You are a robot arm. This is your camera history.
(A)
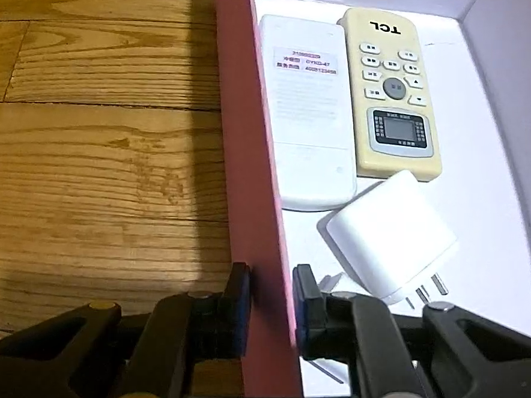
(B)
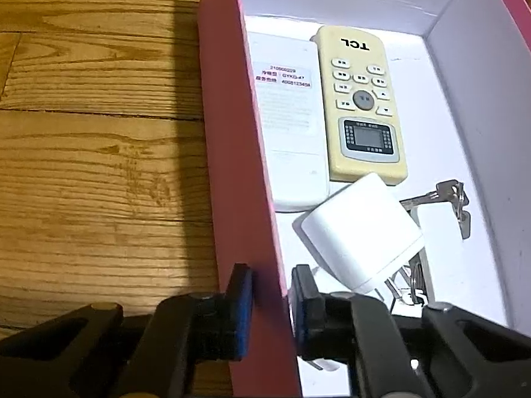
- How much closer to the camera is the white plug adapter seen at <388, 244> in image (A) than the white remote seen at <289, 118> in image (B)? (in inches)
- 2.4 inches
